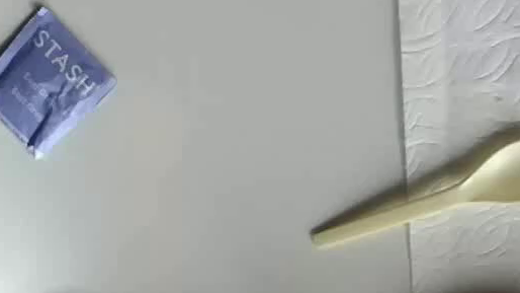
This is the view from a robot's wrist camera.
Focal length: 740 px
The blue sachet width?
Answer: 7.3 cm.
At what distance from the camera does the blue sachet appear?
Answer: 47.4 cm.
